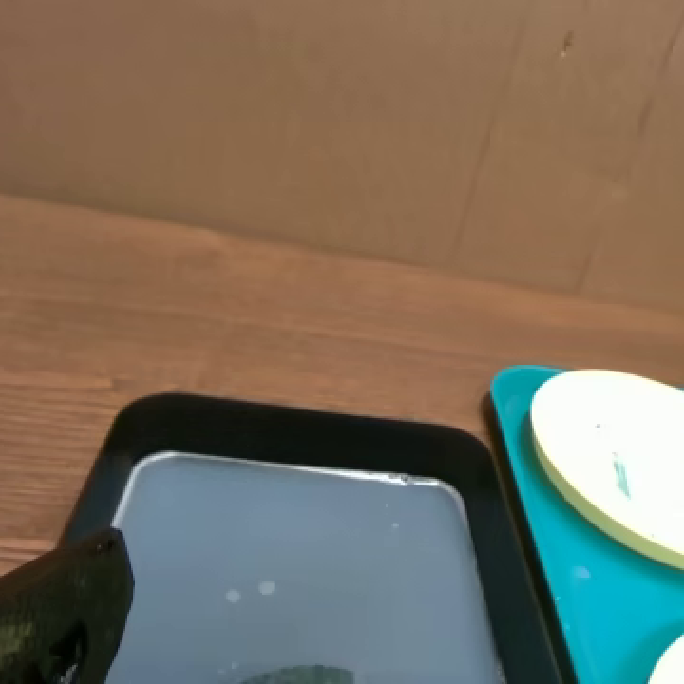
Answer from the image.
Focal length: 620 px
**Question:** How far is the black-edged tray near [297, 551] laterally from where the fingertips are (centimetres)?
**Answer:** 6.1 cm left

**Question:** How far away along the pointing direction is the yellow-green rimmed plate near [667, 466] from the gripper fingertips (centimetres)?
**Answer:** Roughly 27.2 cm

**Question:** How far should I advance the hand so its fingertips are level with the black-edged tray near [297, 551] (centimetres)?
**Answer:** Roughly 14.3 cm

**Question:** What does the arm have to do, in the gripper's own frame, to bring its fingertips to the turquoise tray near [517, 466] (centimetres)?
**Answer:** 5.2 cm right; 15.6 cm down; 22.8 cm forward

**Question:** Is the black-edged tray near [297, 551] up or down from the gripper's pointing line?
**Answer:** Down

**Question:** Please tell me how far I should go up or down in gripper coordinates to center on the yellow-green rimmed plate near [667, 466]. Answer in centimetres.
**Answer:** 19.0 cm down

